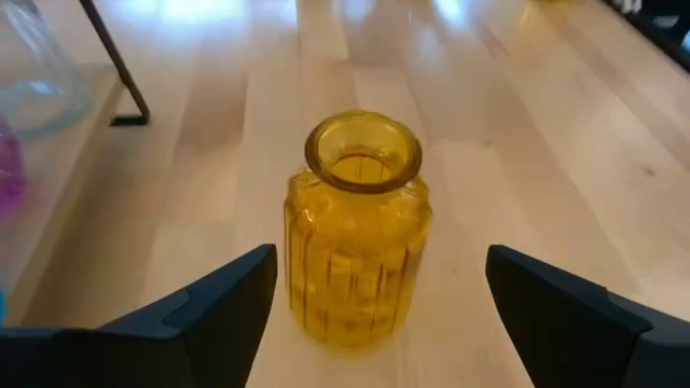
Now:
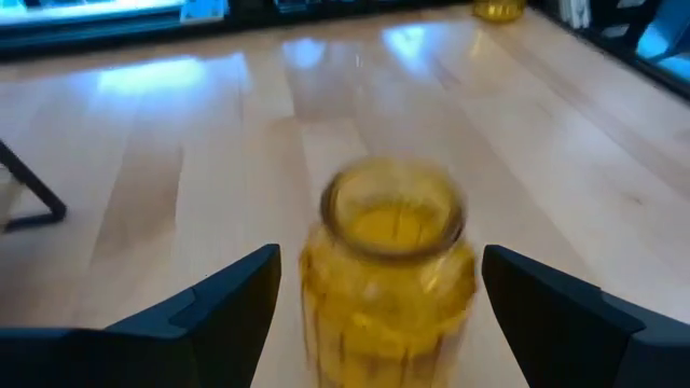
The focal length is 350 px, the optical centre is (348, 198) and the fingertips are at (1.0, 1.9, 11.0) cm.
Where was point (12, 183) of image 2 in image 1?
[118, 84]
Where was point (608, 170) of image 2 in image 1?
[631, 147]
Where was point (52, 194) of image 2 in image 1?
[142, 99]
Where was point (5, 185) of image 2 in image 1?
[113, 85]
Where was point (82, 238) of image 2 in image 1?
[164, 140]
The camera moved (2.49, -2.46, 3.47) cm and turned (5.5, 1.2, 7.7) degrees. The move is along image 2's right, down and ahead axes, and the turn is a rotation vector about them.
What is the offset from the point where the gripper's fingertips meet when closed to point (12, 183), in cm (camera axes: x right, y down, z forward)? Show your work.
Match in image 1: (118, 84)
Lens distortion: small
Corrected for the turn = (118, 84) rotated by (-5.5, -1.2, -7.7) degrees = (102, 150)
Shift in x = 102 - 12 = 90 px
Pixels from centre = 102 - 348 = -246 px
Depth = (focal length * move right - pixels from centre * move ahead) / shift = (350 * 2.49 - (-246) * 3.47) / 90 = (871.5 - (-853.62)) / 90 = 1725.12 / 90 = 19.2 cm
Right of the camera ≈ -18.6 cm
Down from the camera ≈ -0.8 cm
From the fingertips = (right, down, depth) - fingertips = (-18.6, -0.8, 19.2) - (1.0, 1.9, 11.0) = (-19.6, -2.7, 8.2) cm
Would closing now pinch that exact spot? no
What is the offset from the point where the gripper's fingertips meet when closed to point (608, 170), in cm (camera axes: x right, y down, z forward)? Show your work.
Match in image 1: (631, 147)
Lens distortion: small, but there's too little parallax to triangulate reliably
Depth by eye ≈ 24.7 cm
Right of the camera ≈ 18.6 cm
Down from the camera ≈ -1.9 cm
From the fingertips = (right, down, depth) - fingertips = (18.6, -1.9, 24.7) - (1.0, 1.9, 11.0) = (17.6, -3.8, 13.7) cm
Would closing now pinch that exact spot? no
